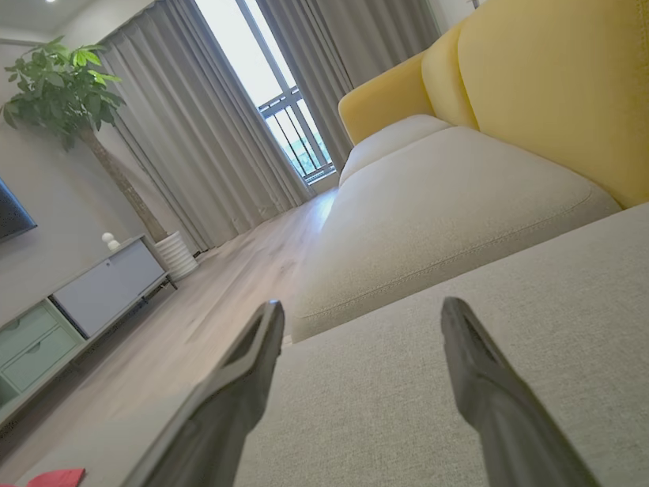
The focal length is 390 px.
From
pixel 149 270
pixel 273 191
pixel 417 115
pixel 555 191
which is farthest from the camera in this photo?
pixel 273 191

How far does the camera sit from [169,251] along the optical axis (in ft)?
11.101

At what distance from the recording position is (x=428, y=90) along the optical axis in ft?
8.238

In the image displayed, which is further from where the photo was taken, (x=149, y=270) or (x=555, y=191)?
(x=149, y=270)

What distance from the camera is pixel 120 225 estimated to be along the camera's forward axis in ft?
11.267

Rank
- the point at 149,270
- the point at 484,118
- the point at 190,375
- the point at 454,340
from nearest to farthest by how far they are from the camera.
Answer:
the point at 454,340, the point at 484,118, the point at 190,375, the point at 149,270

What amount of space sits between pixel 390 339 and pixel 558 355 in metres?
0.157

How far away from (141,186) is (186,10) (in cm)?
155.3

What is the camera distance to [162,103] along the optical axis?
12.480 ft

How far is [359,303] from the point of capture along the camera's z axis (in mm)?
615

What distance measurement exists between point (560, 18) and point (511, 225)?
1.028ft

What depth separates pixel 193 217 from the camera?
13.510ft

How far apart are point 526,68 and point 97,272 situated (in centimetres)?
260.9

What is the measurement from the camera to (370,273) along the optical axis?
635 mm

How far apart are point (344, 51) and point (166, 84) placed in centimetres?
162.7

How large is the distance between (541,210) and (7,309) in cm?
285.8

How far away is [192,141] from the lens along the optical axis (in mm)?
3887

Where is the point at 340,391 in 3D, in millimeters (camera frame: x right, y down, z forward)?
(14, 130, 331)

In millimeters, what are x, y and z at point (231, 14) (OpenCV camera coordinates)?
(-796, -1970, 3607)

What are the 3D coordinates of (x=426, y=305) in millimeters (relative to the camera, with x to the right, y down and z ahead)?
(109, 67, 406)

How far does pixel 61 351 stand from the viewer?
7.066 ft

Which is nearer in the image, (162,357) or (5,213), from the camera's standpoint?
(162,357)

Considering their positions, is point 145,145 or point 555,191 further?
point 145,145
